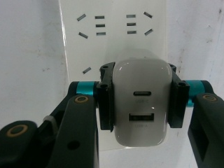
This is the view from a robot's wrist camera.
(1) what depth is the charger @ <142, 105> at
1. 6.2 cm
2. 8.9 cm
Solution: 2.
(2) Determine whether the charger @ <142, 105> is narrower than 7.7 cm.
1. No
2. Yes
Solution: 2.
